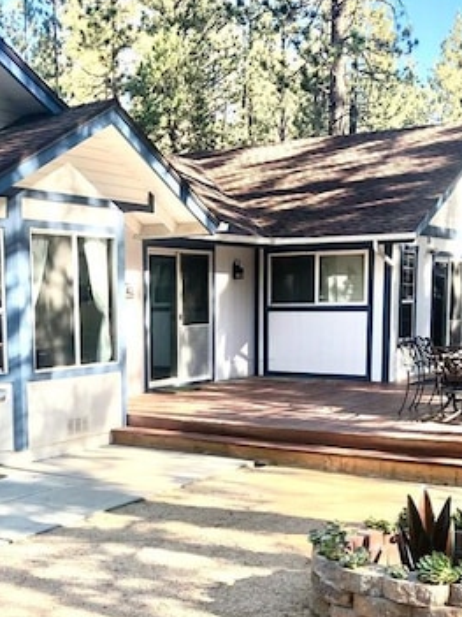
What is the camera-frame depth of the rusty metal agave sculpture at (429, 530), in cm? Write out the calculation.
Edge pixels: (412, 495), (412, 570)
Physical size parallel to the image plane ≈ 37.4 cm
Size in pixels = 570 − 495 = 75 px
Focal length ≈ 870 px
Distance = focal length × physical size ÷ size in pixels = 870 × 37.4 ÷ 75 = 433.8 cm
